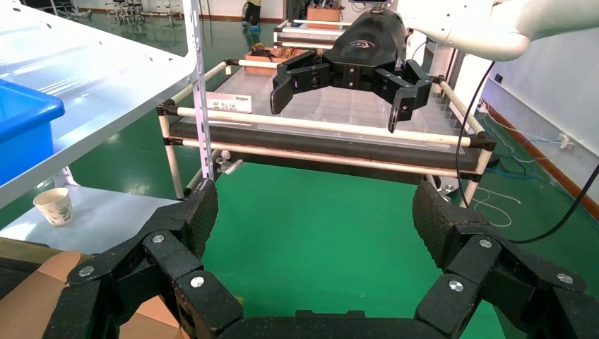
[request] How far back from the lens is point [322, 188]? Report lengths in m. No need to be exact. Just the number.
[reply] 0.77
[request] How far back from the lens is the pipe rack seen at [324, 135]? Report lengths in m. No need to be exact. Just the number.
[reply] 1.07
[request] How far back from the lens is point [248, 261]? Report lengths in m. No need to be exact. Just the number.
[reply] 0.57
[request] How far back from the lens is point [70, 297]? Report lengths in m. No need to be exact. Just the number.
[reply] 0.08
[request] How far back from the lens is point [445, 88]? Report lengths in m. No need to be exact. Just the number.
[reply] 1.34
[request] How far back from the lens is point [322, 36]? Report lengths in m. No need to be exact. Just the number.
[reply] 2.41
